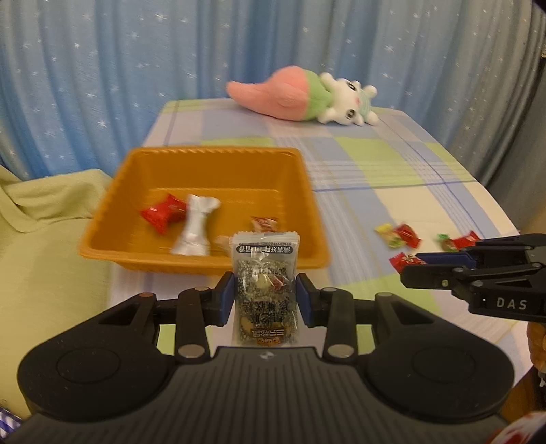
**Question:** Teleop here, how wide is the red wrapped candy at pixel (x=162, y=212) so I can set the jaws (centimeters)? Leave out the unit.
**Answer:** 3.5

